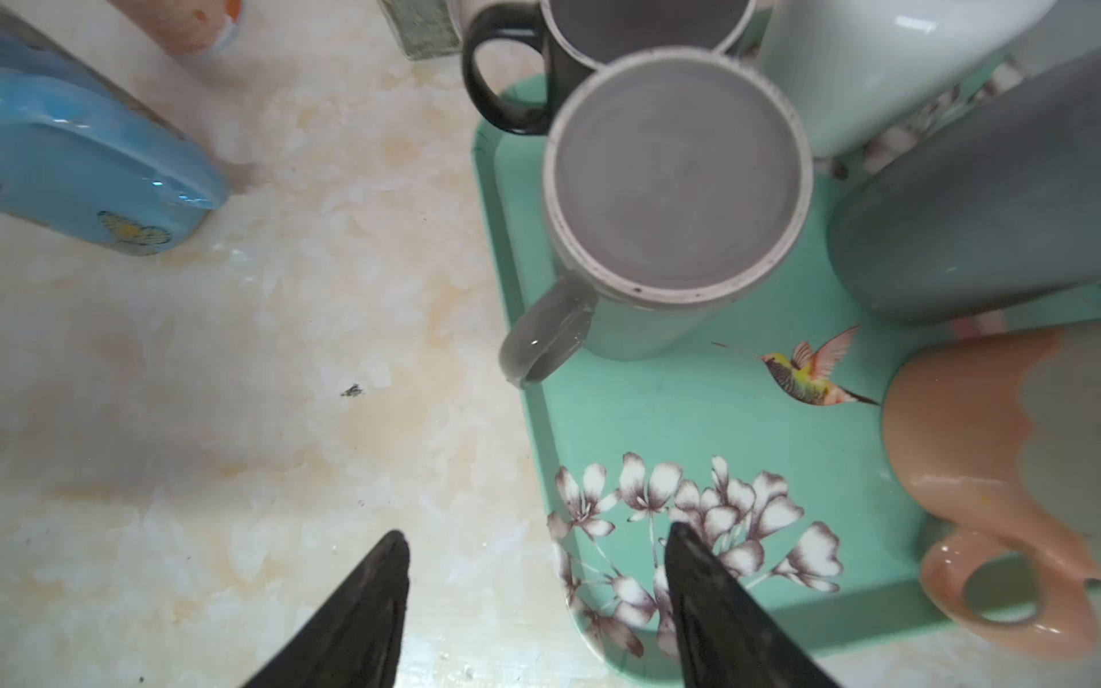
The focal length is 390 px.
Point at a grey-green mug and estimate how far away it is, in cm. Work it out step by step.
Pixel: (674, 178)
Endpoints: (544, 203), (784, 256)
Size in pixels = √((784 - 544)² + (256 - 203)²) = 246 px
Real size ≈ 6.7 cm
Depth = focal length · real size / size in pixels = 390 · 6.7 / 246 = 10.6 cm
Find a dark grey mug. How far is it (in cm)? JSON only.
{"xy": [965, 227], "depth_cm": 14.9}
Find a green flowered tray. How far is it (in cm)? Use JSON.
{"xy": [685, 412], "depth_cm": 20.7}
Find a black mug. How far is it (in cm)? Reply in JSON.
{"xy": [562, 78], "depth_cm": 16.0}
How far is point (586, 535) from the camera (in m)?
0.201
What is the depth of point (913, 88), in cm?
16.7
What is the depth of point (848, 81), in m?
0.174
